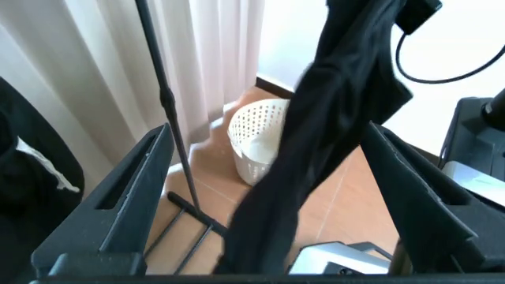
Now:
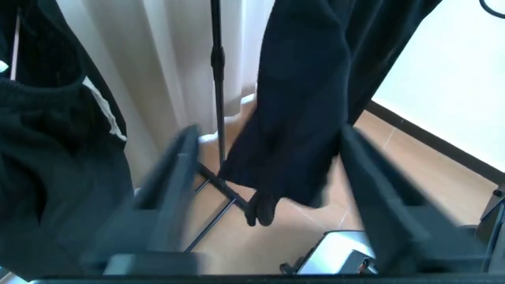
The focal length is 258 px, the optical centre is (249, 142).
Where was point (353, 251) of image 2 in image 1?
[329, 263]
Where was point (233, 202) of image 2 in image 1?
[211, 228]
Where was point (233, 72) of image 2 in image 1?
[196, 101]
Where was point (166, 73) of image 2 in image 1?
[125, 112]
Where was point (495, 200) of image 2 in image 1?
hidden
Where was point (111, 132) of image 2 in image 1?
[59, 187]
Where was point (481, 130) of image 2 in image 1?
[434, 129]
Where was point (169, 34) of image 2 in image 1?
[123, 76]
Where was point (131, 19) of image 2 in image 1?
[81, 68]
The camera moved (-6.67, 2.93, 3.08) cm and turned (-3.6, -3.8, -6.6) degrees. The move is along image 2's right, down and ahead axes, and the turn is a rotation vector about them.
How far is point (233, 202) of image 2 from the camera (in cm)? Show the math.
Match in image 1: (211, 228)
Lens distortion: small
Corrected for the turn = (211, 228) rotated by (3.6, 3.8, 6.6) degrees = (220, 206)
Disparity in x = 220 − 233 = -13 px
Pixels from centre = 220 − 249 = -29 px
Depth = (focal length × move right − pixels from centre × move ahead) / disparity = (258 × (-6.67) − (-29) × 3.08) / (-13) = (-1720.86 − (-89.32)) / (-13) = -1631.54 / (-13) = 125.5 cm
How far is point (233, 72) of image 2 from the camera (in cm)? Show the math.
Match in image 1: (196, 101)
Lens distortion: small
Corrected for the turn = (196, 101) rotated by (3.6, 3.8, 6.6) degrees = (219, 80)
Disparity in x = 219 − 233 = -14 px
Pixels from centre = 219 − 249 = -30 px
Depth = (focal length × move right − pixels from centre × move ahead) / disparity = (258 × (-6.67) − (-30) × 3.08) / (-14) = (-1720.86 − (-92.4)) / (-14) = -1628.46 / (-14) = 116.3 cm
